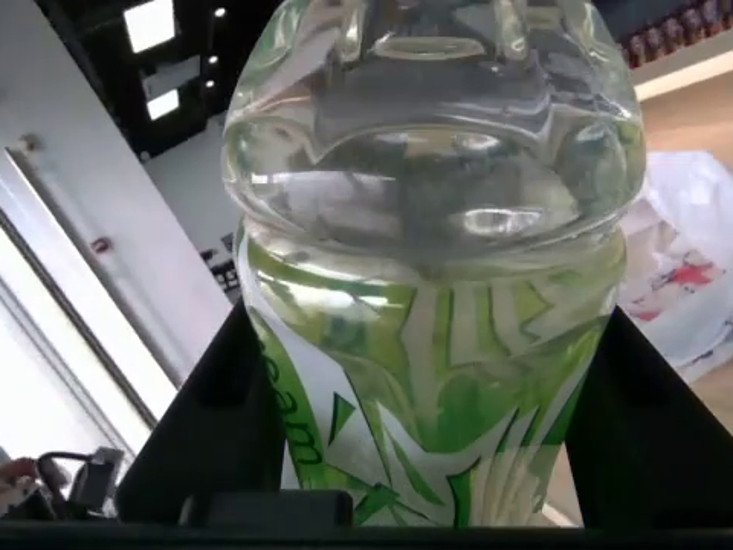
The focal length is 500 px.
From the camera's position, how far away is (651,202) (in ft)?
1.750

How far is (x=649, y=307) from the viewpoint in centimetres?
48.7

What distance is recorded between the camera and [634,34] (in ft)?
6.230

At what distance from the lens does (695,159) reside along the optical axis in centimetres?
47.9

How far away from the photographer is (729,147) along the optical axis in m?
0.619

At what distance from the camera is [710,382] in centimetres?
35.7

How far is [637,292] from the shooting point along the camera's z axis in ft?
1.720
